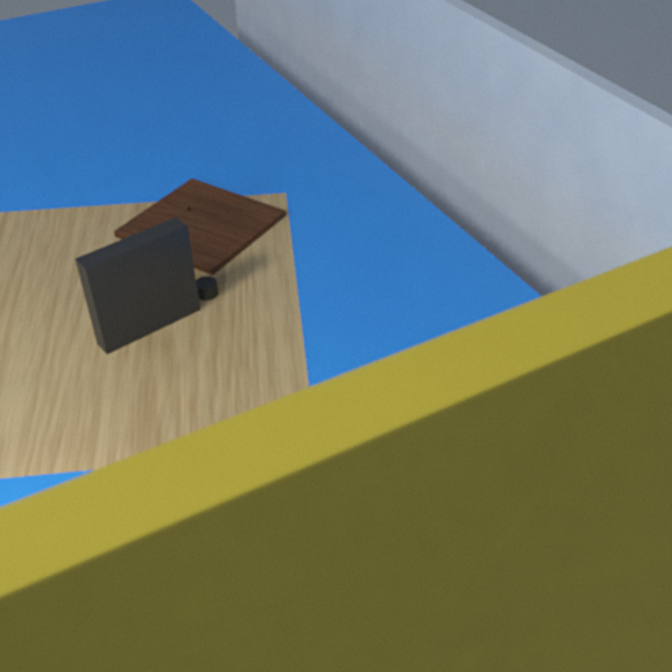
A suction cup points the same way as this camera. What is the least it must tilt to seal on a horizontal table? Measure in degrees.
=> 49 degrees
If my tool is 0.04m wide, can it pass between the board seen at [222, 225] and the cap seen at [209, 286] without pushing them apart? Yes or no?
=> no
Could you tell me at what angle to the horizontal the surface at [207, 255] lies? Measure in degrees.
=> 0 degrees
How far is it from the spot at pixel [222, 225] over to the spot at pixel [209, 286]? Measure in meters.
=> 0.13m
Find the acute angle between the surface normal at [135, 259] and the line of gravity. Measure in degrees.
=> 90 degrees
